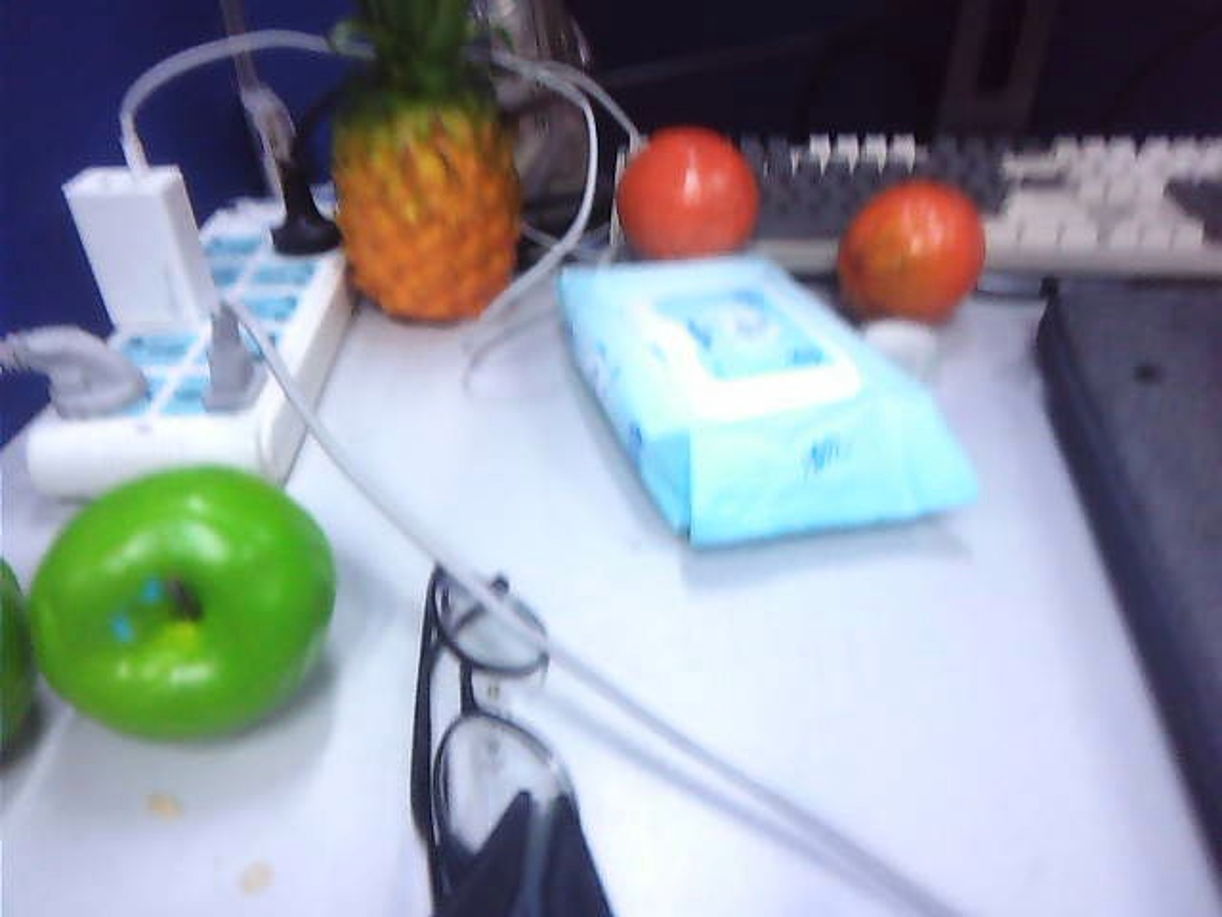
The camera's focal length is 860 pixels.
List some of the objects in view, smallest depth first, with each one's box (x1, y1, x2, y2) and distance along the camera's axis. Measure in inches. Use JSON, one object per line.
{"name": "green apple", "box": [31, 466, 336, 737], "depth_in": 9.6}
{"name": "green apple", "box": [0, 560, 36, 747], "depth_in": 9.9}
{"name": "blue wet wipes pack", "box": [558, 256, 978, 546], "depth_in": 13.8}
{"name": "gray power plug", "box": [204, 304, 265, 411], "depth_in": 14.3}
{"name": "gray power plug", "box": [0, 325, 149, 418], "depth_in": 14.3}
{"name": "black laptop", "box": [1037, 281, 1222, 867], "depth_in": 15.6}
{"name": "white charger", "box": [63, 166, 220, 329], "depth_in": 15.8}
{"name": "orange pineapple", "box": [332, 0, 519, 321], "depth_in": 17.4}
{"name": "red tomato", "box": [838, 180, 985, 323], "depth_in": 17.5}
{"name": "red tomato", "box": [617, 126, 760, 258], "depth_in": 17.6}
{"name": "white power strip", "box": [27, 203, 353, 499], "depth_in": 17.7}
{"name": "computer keyboard", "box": [739, 136, 1222, 277], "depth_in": 21.4}

